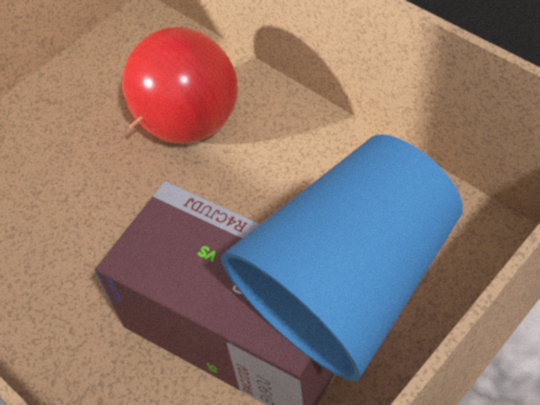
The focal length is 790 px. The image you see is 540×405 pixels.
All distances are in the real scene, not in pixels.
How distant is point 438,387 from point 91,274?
24.3 centimetres

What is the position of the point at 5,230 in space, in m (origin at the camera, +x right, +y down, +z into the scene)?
(-0.176, 0.019, 0.526)

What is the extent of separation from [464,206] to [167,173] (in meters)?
0.200

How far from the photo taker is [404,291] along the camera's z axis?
0.340 m

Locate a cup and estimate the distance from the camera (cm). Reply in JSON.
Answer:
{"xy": [348, 252], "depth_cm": 32.4}

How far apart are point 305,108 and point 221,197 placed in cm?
9.5

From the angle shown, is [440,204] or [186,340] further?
[186,340]

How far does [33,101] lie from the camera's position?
0.592m

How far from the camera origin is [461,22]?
94.1cm

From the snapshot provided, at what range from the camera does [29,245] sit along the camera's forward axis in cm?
51.8

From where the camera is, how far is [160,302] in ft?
1.331

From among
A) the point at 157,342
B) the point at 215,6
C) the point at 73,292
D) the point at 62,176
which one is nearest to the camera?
the point at 157,342

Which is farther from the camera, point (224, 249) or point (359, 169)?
point (224, 249)

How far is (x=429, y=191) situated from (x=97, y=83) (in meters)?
0.333

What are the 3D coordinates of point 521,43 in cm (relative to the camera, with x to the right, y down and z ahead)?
(28.6, -18.0, 89.8)

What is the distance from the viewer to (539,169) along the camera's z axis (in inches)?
18.18

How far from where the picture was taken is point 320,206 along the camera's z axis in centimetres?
33.8

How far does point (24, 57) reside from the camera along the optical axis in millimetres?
595
